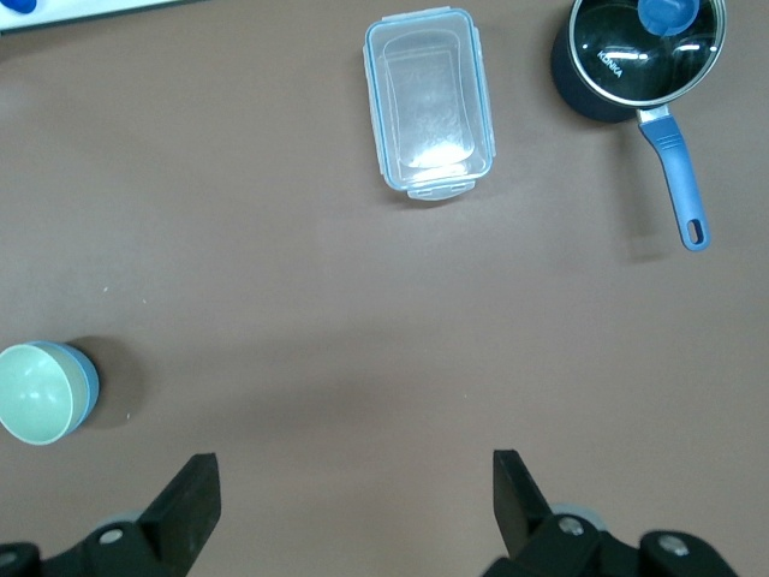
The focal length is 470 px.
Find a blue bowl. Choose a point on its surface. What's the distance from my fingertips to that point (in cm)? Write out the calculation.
Where the fingertips would meet: at (356, 459), depth: about 16.4 cm
Blue bowl: at (85, 384), depth: about 61.3 cm
Forward = object depth - fingertip depth = 61.3 - 16.4 = 44.9 cm
Right of the fingertips: about -39.0 cm
Down from the fingertips: about 6.5 cm
Total distance = sqrt(forward^2 + right^2 + down^2) = sqrt(44.9^2 + (-39.0)^2 + 6.5^2) = 59.8 cm
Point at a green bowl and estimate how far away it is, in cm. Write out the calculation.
Position in the image: (34, 394)
Edge pixels: (50, 341), (50, 442)
Apparent size = 442 - 341 = 101 px
Actual size: about 13.4 cm
Distance = focal length * actual size / apparent size = 470 * 13.4 / 101 = 62.4 cm
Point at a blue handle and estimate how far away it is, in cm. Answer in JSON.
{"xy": [678, 171], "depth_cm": 53.0}
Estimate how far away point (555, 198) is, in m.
0.617
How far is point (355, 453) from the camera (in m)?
0.655
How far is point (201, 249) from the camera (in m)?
0.646
